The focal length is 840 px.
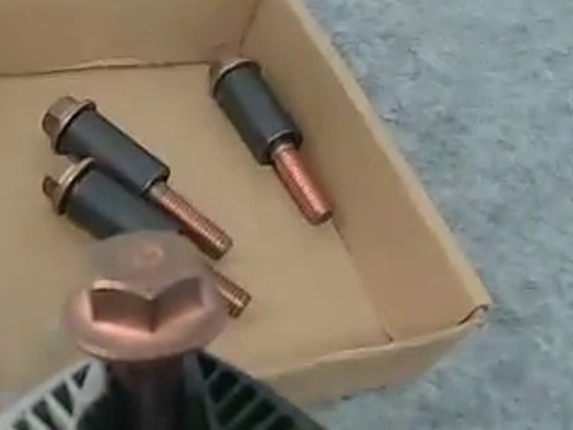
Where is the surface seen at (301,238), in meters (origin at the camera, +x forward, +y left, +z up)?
(0.366, -0.006, -0.010)

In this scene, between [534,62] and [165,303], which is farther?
[534,62]

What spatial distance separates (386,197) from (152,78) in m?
0.13

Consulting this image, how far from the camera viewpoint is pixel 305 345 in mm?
333

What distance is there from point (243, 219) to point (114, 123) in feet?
0.24

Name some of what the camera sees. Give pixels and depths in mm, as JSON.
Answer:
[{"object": "box", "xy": [76, 26], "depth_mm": 366}]

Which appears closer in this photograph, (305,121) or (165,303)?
(165,303)

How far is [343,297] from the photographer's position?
35.3cm

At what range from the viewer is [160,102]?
388 millimetres

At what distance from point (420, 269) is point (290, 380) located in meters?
0.09

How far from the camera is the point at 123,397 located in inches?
4.67

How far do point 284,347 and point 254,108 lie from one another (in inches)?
4.37

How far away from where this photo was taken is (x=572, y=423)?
33.5cm

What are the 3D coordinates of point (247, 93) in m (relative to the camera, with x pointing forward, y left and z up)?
(0.379, 0.018, 0.054)

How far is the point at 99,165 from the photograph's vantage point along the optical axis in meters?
0.33

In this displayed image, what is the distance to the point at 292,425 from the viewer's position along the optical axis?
0.11 meters

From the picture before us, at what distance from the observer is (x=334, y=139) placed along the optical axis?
0.37 metres

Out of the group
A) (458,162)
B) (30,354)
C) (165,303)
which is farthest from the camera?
(458,162)
